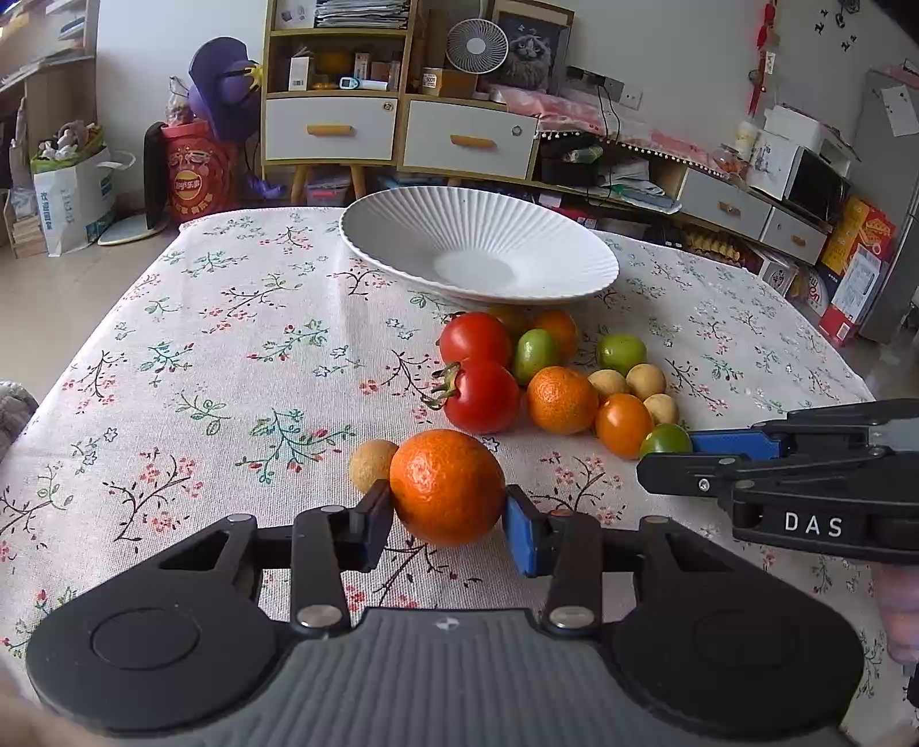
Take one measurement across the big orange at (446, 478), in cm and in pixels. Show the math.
Physical size ≈ 3.9 cm
Edge pixels: (438, 429), (458, 545)
Size in pixels = √((458 - 438)² + (545 - 429)²) = 118 px
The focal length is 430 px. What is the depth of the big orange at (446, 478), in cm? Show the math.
Distance from the camera = focal length × physical size / size in pixels = 430 × 3.9 / 118 = 14.2 cm
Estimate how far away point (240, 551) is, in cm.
7.6
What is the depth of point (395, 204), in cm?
33.0
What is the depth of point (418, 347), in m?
0.250
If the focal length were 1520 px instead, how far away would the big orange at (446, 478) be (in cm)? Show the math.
Distance from the camera = focal length × physical size / size in pixels = 1520 × 3.9 / 118 = 50.2 cm
